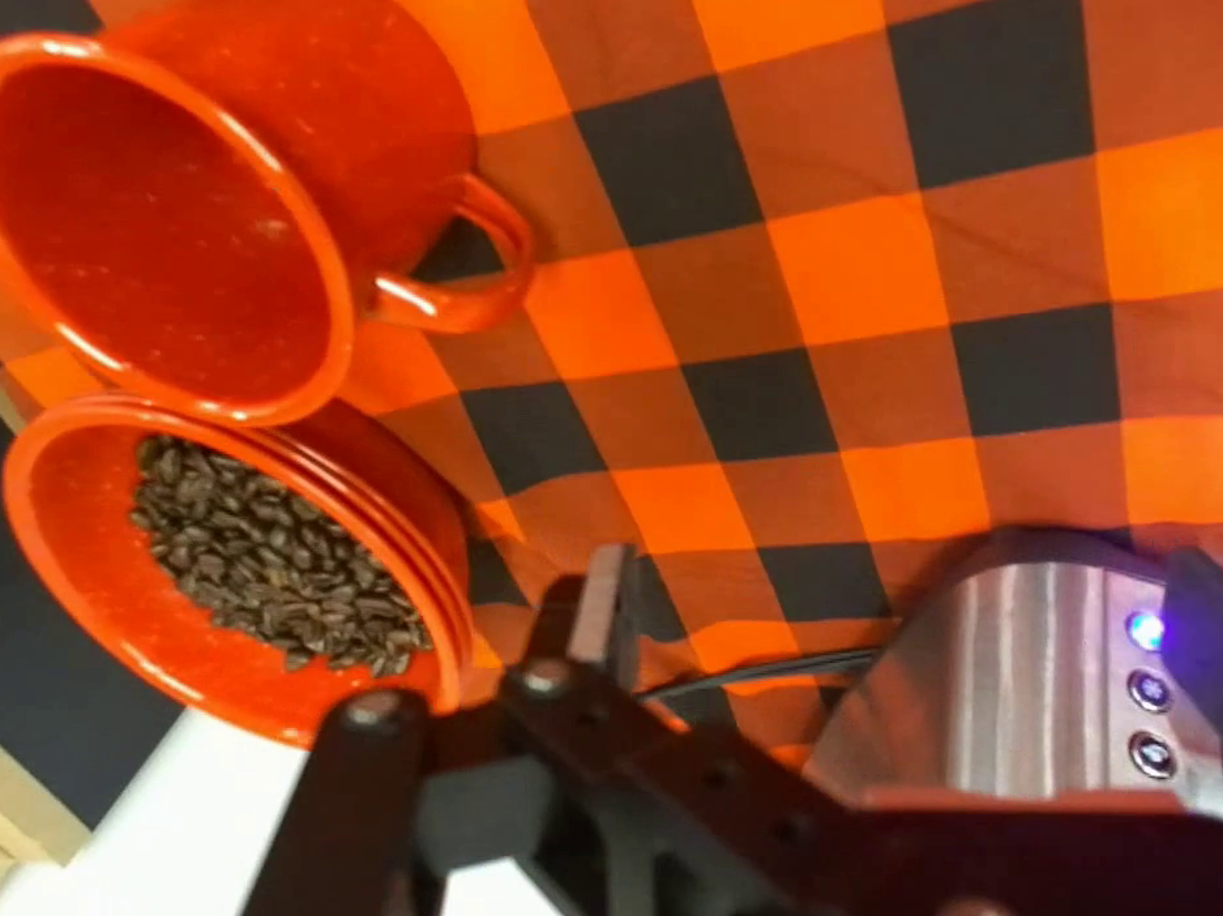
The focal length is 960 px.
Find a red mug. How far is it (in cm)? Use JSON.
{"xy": [213, 180], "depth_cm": 26.6}
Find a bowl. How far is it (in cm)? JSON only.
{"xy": [329, 454], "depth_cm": 27.6}
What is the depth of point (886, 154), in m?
0.230
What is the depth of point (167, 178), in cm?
25.6
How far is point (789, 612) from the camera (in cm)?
34.6
